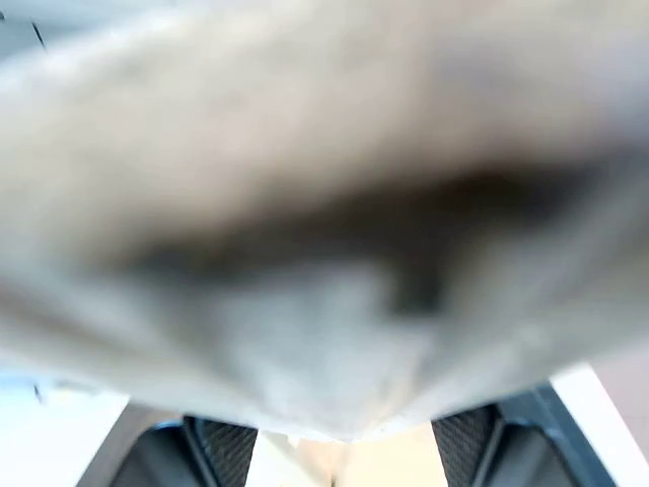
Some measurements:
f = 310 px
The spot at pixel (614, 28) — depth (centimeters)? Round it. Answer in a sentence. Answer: The z-distance from the camera to the spot at pixel (614, 28) is 11cm.
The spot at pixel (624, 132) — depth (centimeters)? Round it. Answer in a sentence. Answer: The z-distance from the camera to the spot at pixel (624, 132) is 11cm.
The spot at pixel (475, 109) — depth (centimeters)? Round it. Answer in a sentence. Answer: The z-distance from the camera to the spot at pixel (475, 109) is 11cm.
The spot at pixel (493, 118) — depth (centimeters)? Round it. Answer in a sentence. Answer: The z-distance from the camera to the spot at pixel (493, 118) is 11cm.
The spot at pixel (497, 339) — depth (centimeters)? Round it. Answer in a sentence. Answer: The z-distance from the camera to the spot at pixel (497, 339) is 7cm.
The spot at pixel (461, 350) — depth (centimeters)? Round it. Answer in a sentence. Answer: The z-distance from the camera to the spot at pixel (461, 350) is 6cm.
